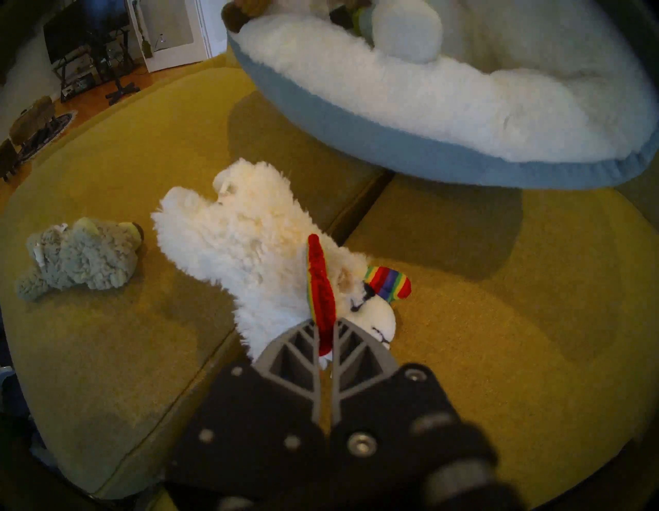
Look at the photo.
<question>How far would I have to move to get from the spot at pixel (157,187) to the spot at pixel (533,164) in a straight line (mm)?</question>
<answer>349 millimetres</answer>
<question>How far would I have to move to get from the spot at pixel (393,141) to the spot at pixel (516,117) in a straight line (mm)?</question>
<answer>85 millimetres</answer>
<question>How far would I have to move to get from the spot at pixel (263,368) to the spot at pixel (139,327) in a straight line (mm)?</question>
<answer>171 millimetres</answer>
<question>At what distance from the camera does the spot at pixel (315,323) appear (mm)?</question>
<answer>105 millimetres</answer>
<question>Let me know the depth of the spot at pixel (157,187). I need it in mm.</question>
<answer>264 millimetres</answer>
